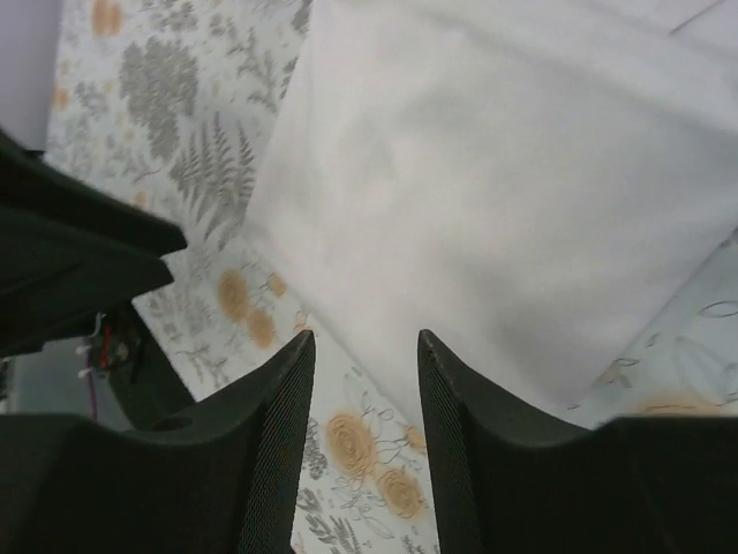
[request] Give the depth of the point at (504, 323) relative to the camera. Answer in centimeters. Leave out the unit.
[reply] 20.6
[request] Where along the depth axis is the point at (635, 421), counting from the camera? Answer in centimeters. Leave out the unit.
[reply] 3.4
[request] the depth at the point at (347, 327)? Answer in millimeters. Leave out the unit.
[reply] 269
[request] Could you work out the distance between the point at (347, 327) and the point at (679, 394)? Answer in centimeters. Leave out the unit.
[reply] 16.5
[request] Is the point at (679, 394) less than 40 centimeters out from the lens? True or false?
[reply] true
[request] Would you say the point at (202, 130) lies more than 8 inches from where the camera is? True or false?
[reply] true
